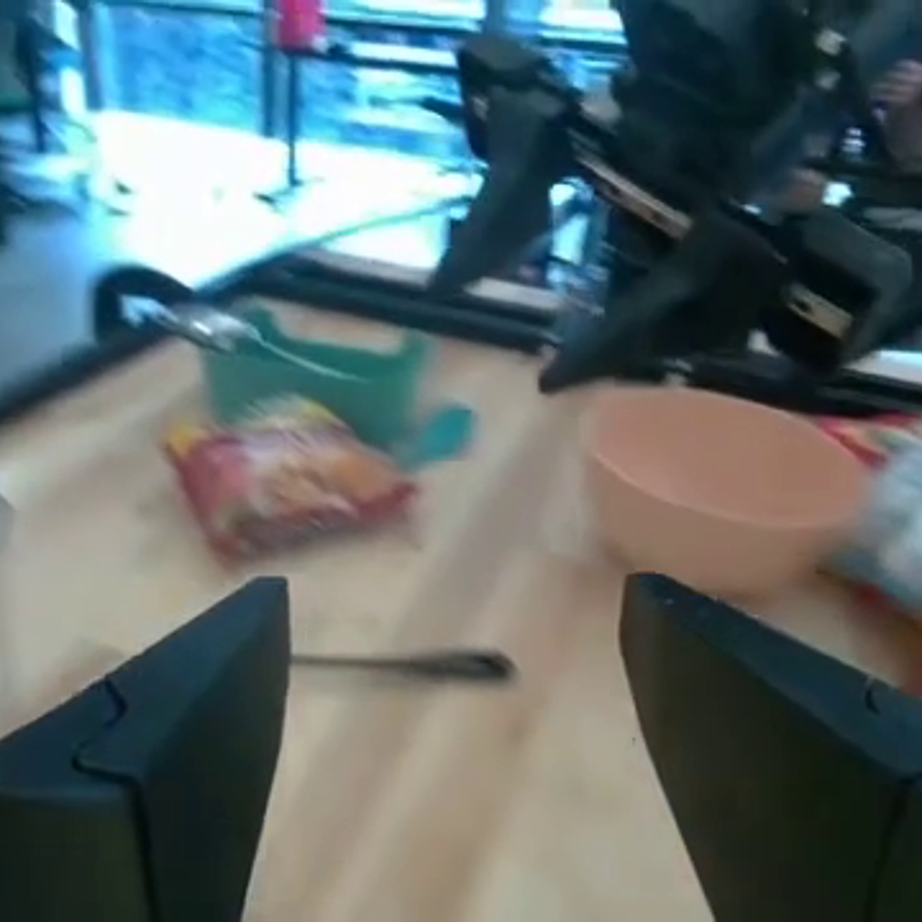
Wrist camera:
- Determine if the end effector, advanced 7.3 in along its pointing direction, would still be short of the red food packet located at (283,482).
- Yes
- Q: lateral offset of the red food packet located at (283,482) from the end effector's fingertips.
- Estimate: 2.8 in to the left.
